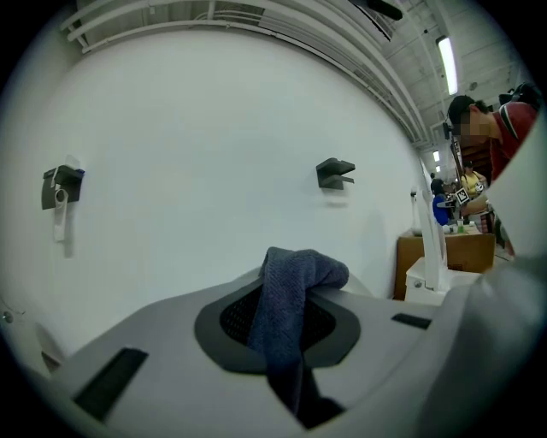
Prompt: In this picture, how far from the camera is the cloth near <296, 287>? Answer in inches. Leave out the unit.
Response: 2.9

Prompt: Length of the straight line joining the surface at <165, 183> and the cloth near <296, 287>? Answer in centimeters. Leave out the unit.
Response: 42.5

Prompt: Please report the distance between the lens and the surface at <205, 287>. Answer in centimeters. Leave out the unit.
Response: 32.0

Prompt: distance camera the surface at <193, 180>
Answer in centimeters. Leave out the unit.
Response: 33.9

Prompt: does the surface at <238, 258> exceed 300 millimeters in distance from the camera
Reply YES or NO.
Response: YES

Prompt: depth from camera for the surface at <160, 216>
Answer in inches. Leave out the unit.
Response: 11.5

